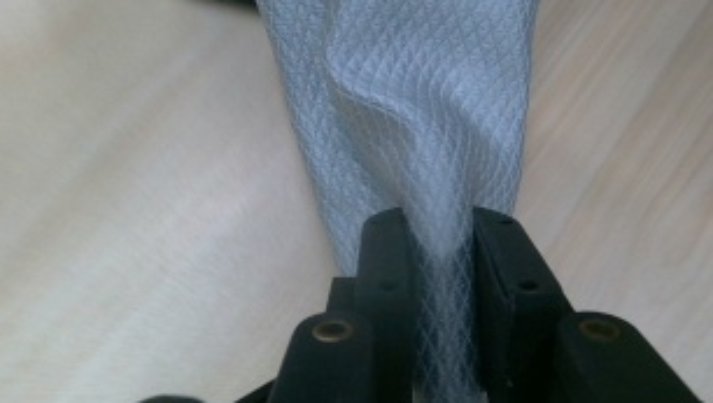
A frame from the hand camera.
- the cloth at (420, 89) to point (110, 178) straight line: 97 mm
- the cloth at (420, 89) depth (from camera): 93 mm
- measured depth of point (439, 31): 97 mm
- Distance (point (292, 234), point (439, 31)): 73 mm
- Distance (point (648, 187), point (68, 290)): 175 mm
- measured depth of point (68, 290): 138 mm
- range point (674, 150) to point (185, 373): 167 mm
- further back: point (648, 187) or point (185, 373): point (648, 187)
